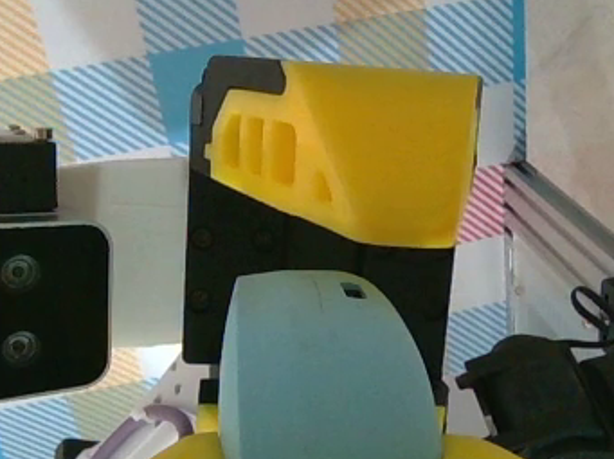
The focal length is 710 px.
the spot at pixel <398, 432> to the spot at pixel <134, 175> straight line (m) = 0.12
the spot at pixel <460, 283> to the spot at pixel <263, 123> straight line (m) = 0.70
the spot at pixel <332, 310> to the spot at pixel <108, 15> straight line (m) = 0.59
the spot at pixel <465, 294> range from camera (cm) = 80
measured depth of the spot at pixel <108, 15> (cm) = 62
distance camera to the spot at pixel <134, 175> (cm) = 19
